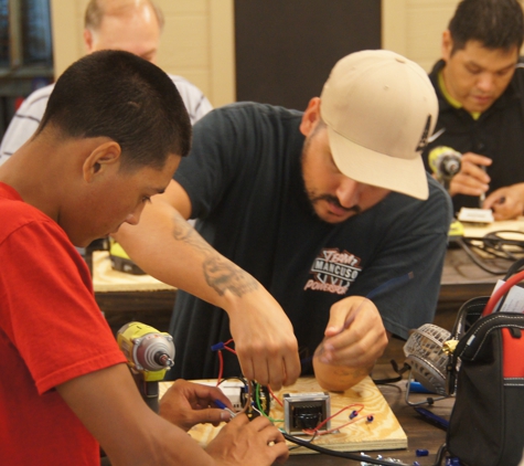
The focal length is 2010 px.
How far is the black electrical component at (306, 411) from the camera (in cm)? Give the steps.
Endpoints: (284, 413), (330, 413)
True span ~ 6.5 cm
Span in the image = 330 - 284 = 46 px
Distance = focal length * true span / span in the image = 2010 * 6.5 / 46 = 284.0 cm
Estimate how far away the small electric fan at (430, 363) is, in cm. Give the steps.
Endpoints: (431, 323), (427, 390)
True span ~ 9.3 cm
Span in the image = sqrt((431 - 427)**2 + (390 - 323)**2) = 67 px
Distance = focal length * true span / span in the image = 2010 * 9.3 / 67 = 279.0 cm
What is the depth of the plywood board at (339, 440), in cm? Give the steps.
Endpoints: (188, 432), (402, 428)
True span ~ 30.1 cm
Span in the image = sqrt((402 - 188)**2 + (432 - 428)**2) = 214 px
Distance = focal length * true span / span in the image = 2010 * 30.1 / 214 = 282.7 cm
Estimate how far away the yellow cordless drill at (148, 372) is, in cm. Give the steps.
Endpoints: (119, 328), (157, 412)
True span ~ 12.3 cm
Span in the image = sqrt((157 - 119)**2 + (412 - 328)**2) = 92 px
Distance = focal length * true span / span in the image = 2010 * 12.3 / 92 = 268.7 cm
